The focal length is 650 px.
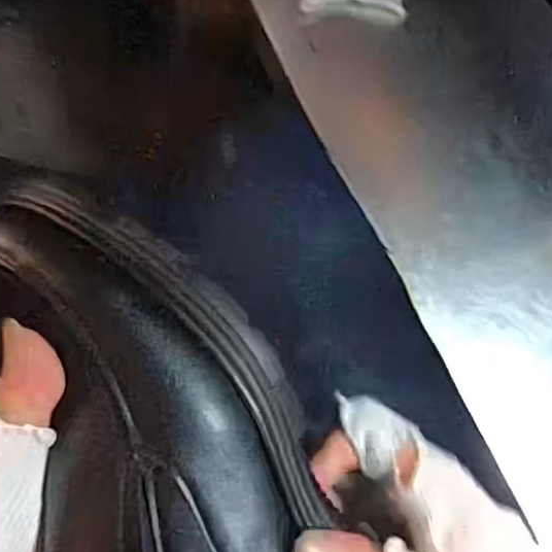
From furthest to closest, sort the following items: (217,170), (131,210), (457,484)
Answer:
(217,170)
(131,210)
(457,484)

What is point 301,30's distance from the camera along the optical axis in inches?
19.59

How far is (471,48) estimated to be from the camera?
496 mm

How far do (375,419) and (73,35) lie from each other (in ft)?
0.85

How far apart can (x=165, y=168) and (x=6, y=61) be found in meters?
0.10

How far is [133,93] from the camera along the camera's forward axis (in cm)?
38.7

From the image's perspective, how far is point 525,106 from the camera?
0.49m

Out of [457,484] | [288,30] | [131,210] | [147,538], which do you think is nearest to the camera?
[147,538]

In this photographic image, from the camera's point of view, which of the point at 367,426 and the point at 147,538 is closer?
the point at 147,538

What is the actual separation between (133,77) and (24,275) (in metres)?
0.18

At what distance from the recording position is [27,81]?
0.34 metres

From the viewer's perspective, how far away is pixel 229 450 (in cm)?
24.6

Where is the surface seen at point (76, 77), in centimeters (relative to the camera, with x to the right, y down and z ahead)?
(-11.1, -11.0, 36.4)

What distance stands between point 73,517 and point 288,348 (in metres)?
0.17

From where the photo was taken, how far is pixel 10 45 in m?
0.34

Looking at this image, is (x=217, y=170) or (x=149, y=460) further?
(x=217, y=170)

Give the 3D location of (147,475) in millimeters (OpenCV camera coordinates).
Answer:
(-46, 72, 233)

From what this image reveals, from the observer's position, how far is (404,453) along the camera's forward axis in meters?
0.28

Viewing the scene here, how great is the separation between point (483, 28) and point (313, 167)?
0.18m

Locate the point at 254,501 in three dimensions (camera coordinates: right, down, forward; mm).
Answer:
(-8, 85, 244)

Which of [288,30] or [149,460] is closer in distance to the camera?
[149,460]

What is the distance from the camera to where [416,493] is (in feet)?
0.90

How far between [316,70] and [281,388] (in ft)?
1.05
